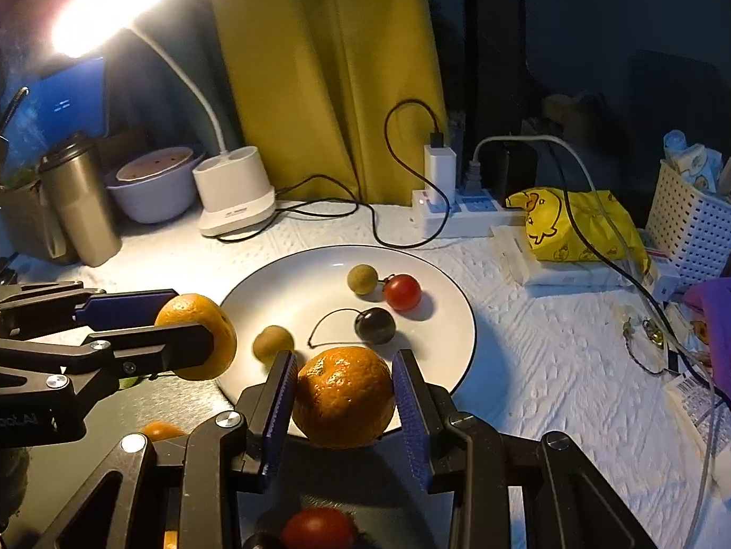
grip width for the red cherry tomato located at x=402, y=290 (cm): 2.8
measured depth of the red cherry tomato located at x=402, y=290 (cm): 23.4
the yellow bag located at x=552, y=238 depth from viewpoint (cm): 23.8
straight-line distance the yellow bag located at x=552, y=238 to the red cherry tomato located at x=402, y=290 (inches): 5.6
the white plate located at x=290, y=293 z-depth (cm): 26.5
